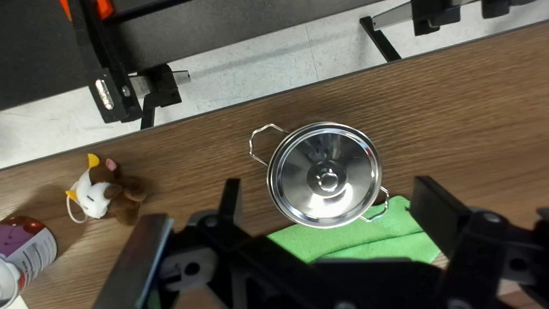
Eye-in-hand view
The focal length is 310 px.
**Question:** To push the lid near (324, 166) toward the toy, which side of the lid does my hand go on, right or left, from the camera's view?
1) left
2) right
**Answer:** 2

**Question:** Asked which side of the lid the toy is on, which answer would be the truth, right or left?
1) left
2) right
**Answer:** 1

